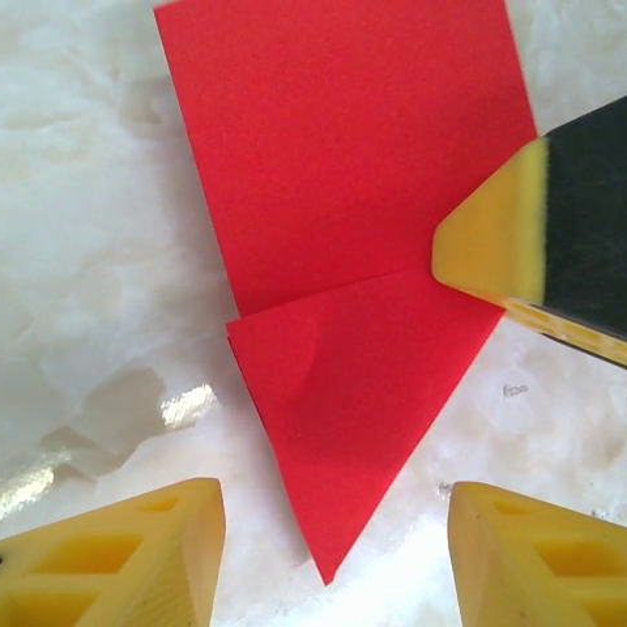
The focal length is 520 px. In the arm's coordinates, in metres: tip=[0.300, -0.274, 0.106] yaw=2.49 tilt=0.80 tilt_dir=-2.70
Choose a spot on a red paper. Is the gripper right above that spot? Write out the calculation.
Red paper: pixel (346, 120)
Going straight down, the gripper lands at: (222, 474)
Error right in the image ~ 0.011 m
Error up in the image ~ 0.095 m
Image right, in the arm's axes = (cos(yaw), sin(yaw)) = (cos(2.49), sin(2.49)) = (-0.795, 0.606)
Image up, in the arm's axes = (-sin(yaw), cos(yaw)) = (-0.606, -0.795)
Move = error right * image right + error up * image up = 0.011 * (-0.795, 0.606) + 0.095 * (-0.606, -0.795) = (-0.066, -0.069) m
Target = tip + move = (0.300, -0.274) + (-0.066, -0.069) = (0.234, -0.343) m
Length of the move = sqrt((-0.066)**2 + (-0.069)**2) = 0.095 m
Lined up (within 0.02 m)? 0.095 >= 0.02, so no
